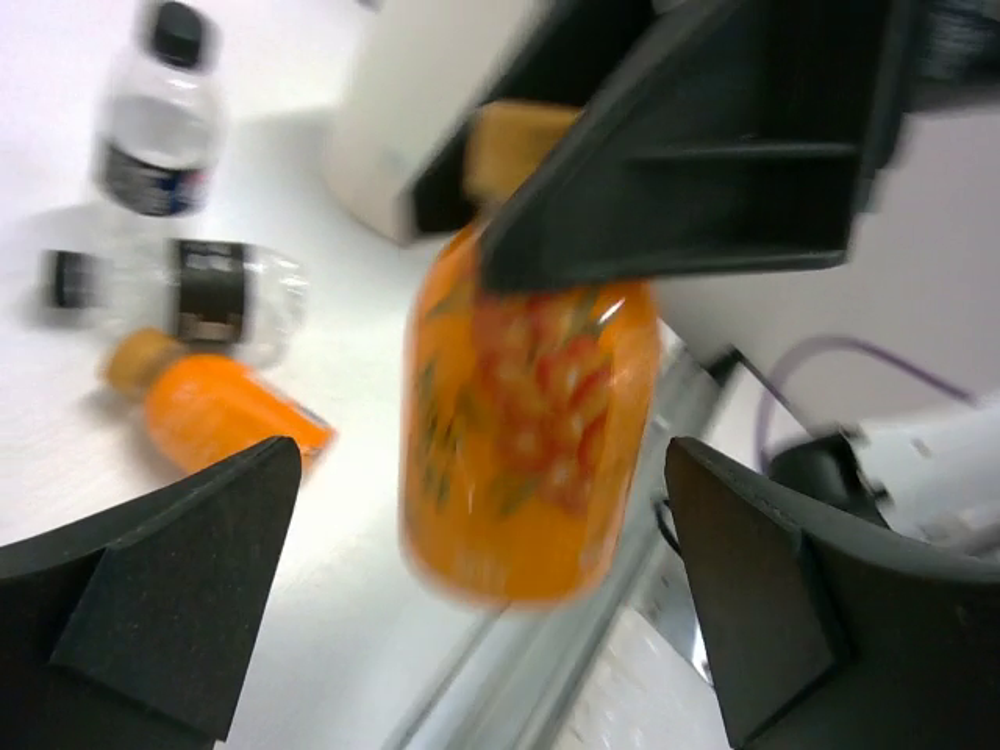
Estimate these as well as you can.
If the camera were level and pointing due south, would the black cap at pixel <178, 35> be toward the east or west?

east

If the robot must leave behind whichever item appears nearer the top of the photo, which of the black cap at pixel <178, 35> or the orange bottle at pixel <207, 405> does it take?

the orange bottle

